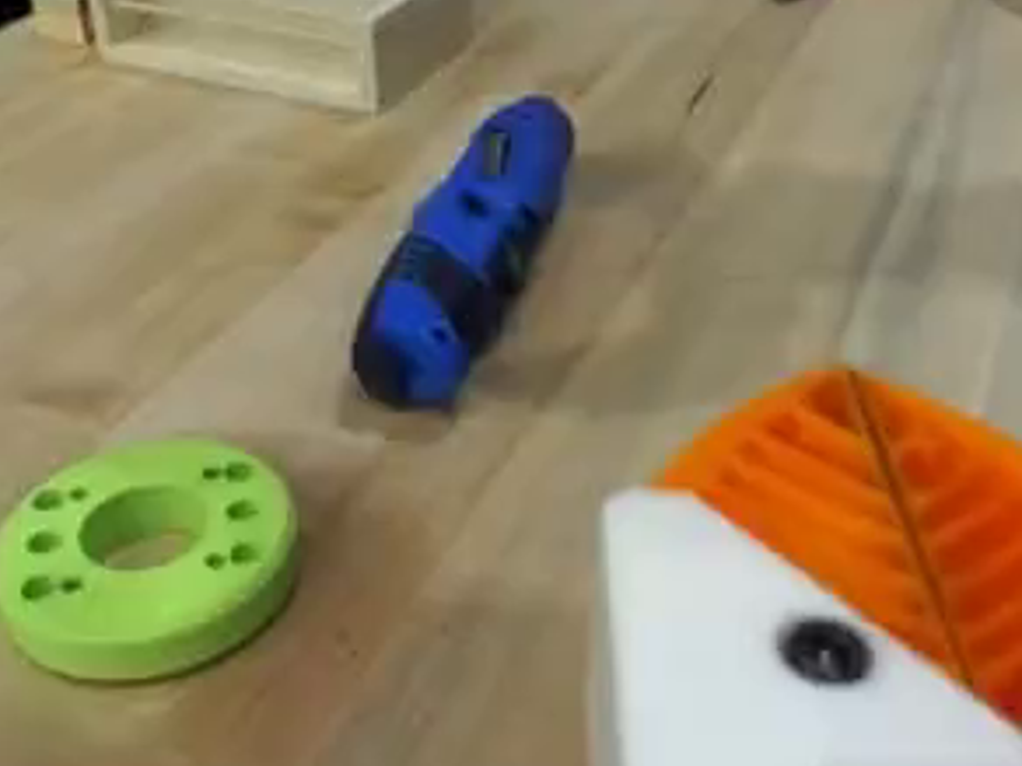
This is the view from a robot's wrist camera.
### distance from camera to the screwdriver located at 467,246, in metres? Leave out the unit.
0.483

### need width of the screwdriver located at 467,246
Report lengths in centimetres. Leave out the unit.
5.0

